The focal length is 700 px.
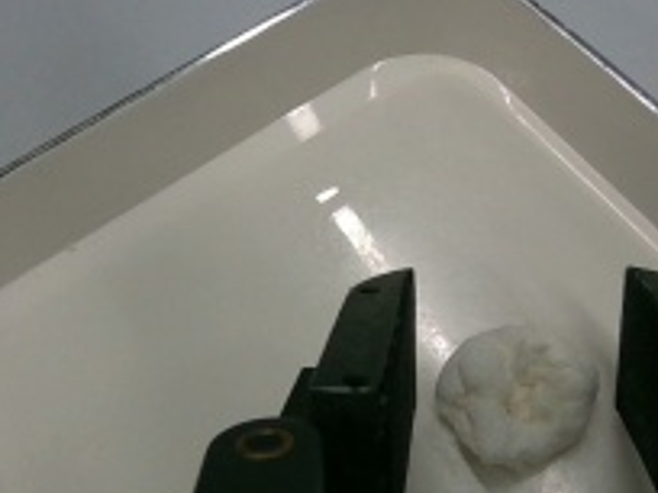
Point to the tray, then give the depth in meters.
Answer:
(101, 343), 0.136 meters

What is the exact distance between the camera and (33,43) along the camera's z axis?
18.4cm

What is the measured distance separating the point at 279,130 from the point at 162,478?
7.2 centimetres

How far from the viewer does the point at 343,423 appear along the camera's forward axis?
2.78 inches

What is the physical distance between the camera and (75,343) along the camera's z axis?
0.137 metres

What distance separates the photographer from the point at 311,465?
6.4 cm

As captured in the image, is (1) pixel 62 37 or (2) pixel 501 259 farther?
(1) pixel 62 37

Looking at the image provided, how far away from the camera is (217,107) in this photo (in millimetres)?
147

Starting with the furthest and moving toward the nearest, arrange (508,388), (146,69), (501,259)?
(146,69) → (501,259) → (508,388)

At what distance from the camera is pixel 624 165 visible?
0.400ft

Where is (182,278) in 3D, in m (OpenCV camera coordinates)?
(-0.027, 0.006, 0.139)

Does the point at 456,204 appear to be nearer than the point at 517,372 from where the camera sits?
No

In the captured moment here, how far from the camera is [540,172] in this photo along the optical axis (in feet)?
0.434

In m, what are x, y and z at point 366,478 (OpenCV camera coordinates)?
(0.004, 0.024, 0.071)

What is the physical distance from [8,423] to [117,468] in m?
0.023

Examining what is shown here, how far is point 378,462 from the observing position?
0.071m

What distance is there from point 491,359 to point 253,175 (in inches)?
2.60

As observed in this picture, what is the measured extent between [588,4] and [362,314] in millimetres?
108
